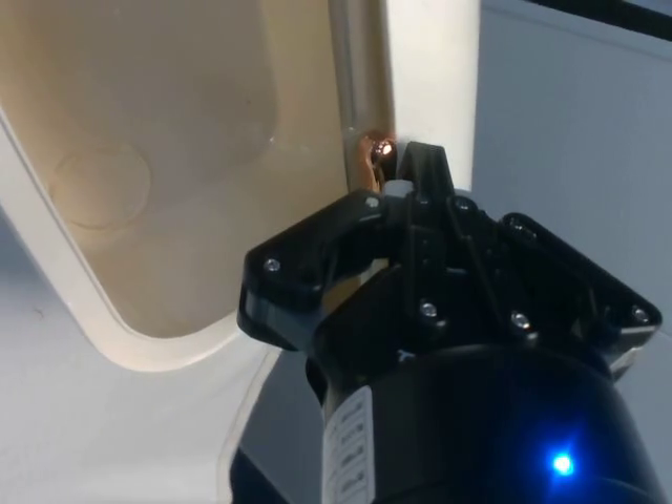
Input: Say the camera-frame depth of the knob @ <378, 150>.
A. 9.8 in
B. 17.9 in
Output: A.
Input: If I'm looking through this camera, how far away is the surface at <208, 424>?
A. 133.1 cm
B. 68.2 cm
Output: B.
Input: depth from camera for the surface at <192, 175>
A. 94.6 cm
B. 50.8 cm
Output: B.
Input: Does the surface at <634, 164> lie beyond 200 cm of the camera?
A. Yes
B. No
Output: B.
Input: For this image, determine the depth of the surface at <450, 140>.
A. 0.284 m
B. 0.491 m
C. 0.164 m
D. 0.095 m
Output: A.
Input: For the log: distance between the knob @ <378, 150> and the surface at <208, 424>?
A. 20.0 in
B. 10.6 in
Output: A.
